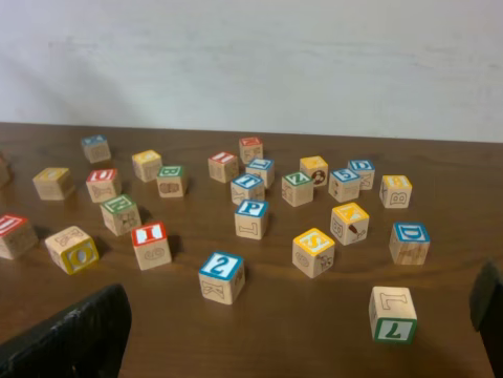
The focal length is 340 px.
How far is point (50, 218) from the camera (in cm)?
39.3
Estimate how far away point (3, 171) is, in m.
0.448
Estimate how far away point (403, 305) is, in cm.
25.5
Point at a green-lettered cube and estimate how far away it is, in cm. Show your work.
Position in the image: (391, 305)
Edge pixels: (392, 287), (392, 342)
Apparent size = 342 − 287 = 55 px
Physical size ≈ 4.2 cm
Depth = focal length × physical size / apparent size = 340 × 4.2 / 55 = 26.0 cm
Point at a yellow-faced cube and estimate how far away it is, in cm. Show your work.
Position in the image: (349, 221)
Edge pixels: (331, 228), (368, 218)
Apparent size = √((368 − 331)² + (228 − 218)²) = 38 px
Physical size ≈ 4.0 cm
Depth = focal length × physical size / apparent size = 340 × 4.0 / 38 = 35.8 cm
